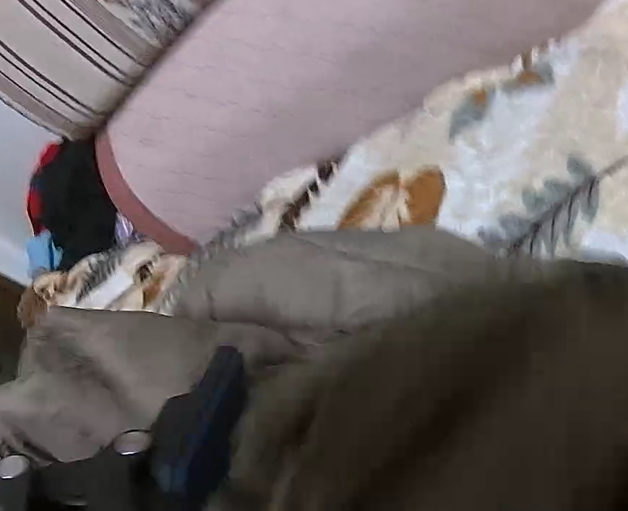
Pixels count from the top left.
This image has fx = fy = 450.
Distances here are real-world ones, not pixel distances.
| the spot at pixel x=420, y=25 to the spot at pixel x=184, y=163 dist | 31.2 centimetres |
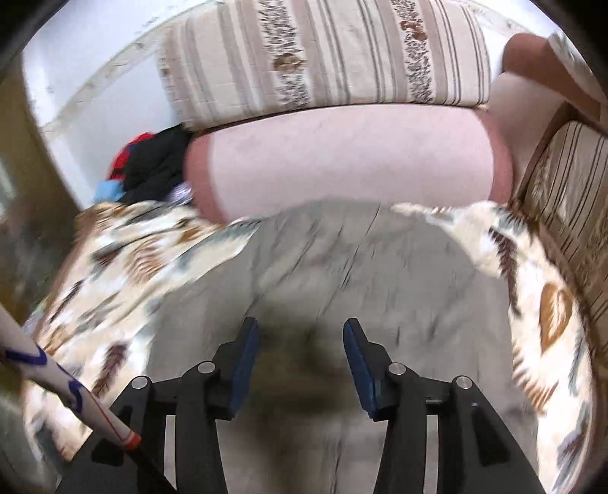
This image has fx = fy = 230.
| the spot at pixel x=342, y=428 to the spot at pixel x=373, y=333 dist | 8.0 centimetres |
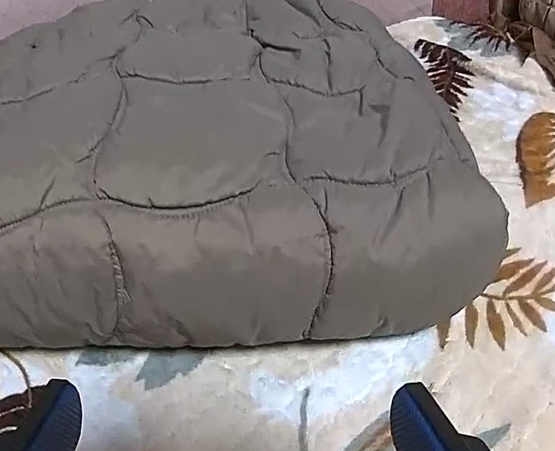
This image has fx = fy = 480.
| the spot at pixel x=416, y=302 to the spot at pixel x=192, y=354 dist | 12.8 centimetres |
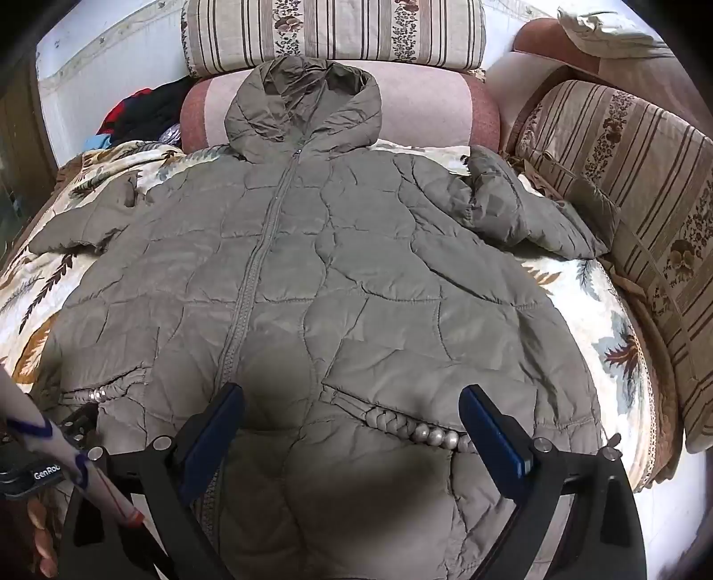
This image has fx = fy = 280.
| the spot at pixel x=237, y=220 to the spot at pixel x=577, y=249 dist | 46.2 centimetres |
